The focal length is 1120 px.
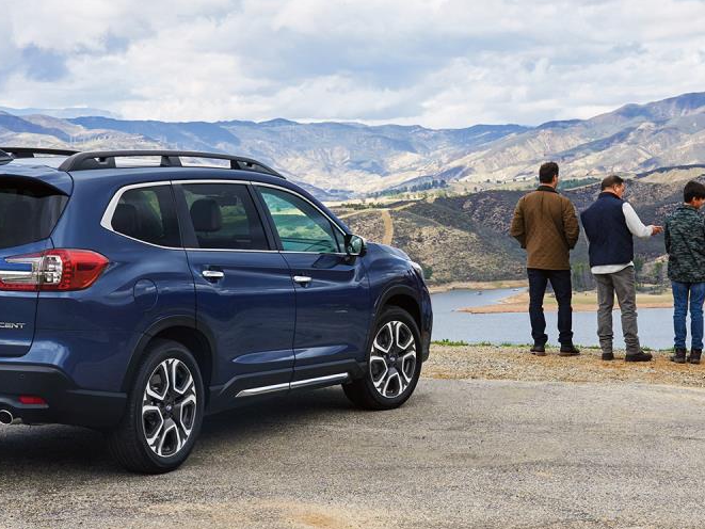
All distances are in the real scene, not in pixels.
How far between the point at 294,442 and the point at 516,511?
2236 mm

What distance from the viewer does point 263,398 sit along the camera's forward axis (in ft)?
24.2

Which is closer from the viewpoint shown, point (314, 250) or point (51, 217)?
point (51, 217)

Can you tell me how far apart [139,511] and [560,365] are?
322 inches

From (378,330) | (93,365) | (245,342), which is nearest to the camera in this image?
(93,365)

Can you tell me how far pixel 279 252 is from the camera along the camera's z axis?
24.6ft

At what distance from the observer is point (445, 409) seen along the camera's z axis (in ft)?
29.8

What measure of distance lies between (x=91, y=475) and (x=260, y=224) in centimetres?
202

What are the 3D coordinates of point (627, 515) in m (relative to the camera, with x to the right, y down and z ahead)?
(1.41, 1.29, 5.68)

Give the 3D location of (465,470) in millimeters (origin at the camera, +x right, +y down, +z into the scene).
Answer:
(683, 1247, 6698)

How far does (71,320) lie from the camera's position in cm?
583

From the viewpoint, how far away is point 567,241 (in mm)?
13728

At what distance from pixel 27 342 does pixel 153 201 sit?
122cm

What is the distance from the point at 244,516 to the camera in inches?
219

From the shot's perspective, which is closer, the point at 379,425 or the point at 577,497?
the point at 577,497

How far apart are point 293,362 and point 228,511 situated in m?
1.98

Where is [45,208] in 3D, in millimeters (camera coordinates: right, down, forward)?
(-1640, -298, 5962)

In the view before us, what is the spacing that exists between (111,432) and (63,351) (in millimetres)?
658

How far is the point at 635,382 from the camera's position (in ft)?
37.5

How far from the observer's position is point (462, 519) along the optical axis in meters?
5.54

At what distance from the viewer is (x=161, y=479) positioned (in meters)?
6.39

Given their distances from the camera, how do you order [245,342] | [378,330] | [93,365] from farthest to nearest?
[378,330] → [245,342] → [93,365]

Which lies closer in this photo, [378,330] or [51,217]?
[51,217]
